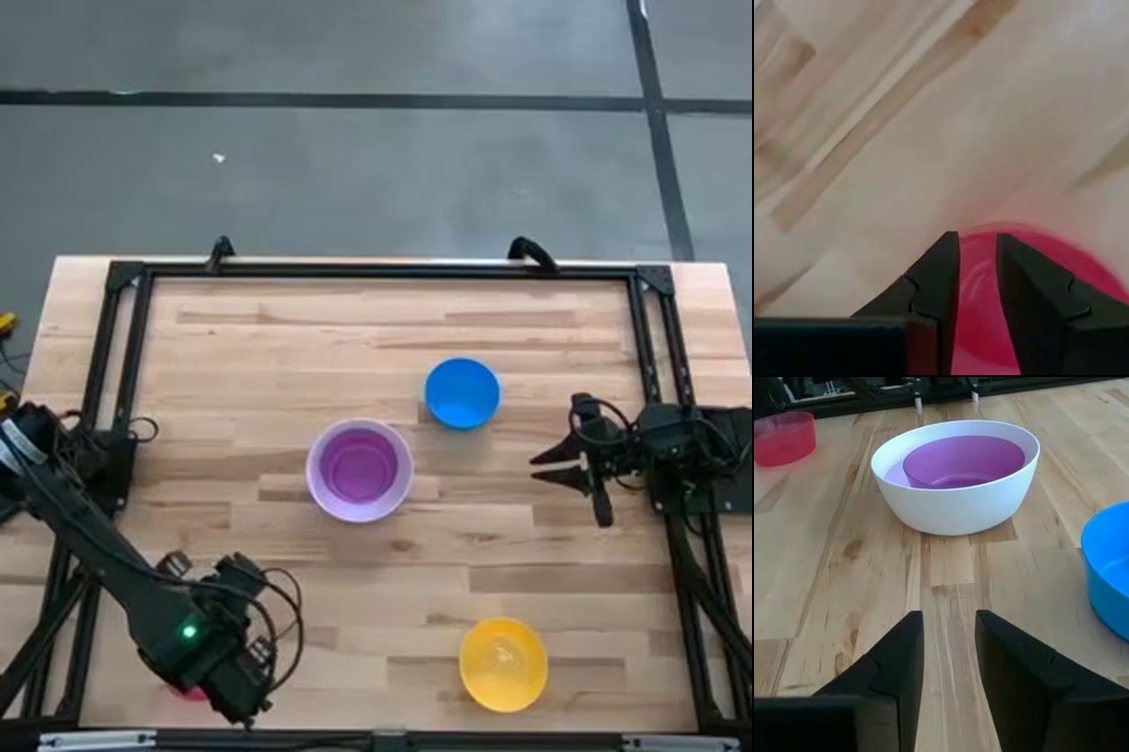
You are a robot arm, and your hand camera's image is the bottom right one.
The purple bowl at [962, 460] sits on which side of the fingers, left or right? I'm going with right.
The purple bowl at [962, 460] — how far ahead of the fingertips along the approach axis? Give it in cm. Roughly 32 cm ahead of the tips.
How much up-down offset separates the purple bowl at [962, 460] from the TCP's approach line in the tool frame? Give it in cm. Looks like 3 cm up.
